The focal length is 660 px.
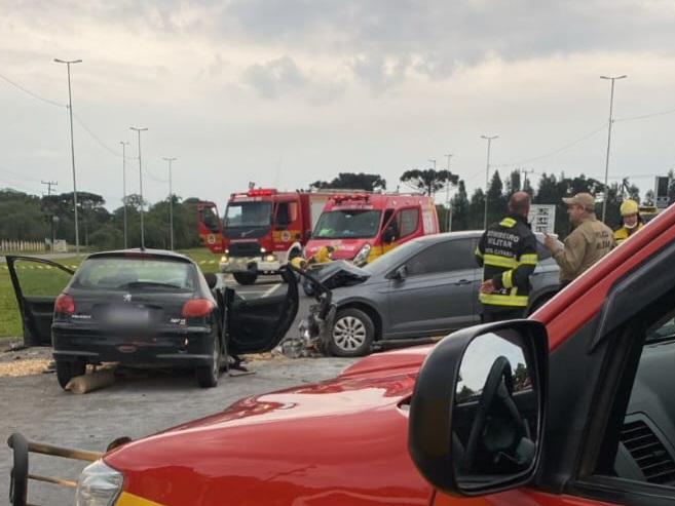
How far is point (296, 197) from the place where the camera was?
834 inches

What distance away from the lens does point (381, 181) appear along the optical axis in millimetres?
60525

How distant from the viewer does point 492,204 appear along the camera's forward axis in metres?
10.4

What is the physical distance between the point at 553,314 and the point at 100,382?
21.2 feet

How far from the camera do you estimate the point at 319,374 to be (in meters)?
7.66

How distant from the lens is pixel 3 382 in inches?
288

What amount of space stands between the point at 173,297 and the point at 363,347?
2981 millimetres

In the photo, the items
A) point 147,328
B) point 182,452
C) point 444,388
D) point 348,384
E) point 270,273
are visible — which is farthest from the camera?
point 270,273

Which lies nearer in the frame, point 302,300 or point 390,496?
point 390,496

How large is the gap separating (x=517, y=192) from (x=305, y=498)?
524 cm

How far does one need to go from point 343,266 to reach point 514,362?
7878mm

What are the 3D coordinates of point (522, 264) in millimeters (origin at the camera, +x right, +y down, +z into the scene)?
(1705, 104, 6079)

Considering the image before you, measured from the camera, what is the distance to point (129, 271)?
22.7ft

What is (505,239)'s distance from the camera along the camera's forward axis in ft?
20.3

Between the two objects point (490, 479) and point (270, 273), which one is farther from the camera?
point (270, 273)

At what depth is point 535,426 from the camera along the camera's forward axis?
1161mm

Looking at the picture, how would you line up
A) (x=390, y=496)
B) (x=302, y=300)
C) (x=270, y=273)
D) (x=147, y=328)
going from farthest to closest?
(x=270, y=273) → (x=302, y=300) → (x=147, y=328) → (x=390, y=496)

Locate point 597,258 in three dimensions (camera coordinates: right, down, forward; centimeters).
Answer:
(253, 5, 641)

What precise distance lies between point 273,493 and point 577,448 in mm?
635

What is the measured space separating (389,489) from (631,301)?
1.88 ft

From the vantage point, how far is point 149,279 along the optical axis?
6866 millimetres

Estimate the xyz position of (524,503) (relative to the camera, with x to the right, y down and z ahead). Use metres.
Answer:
(0.32, 0.43, 1.14)

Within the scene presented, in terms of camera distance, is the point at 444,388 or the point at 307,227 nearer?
the point at 444,388
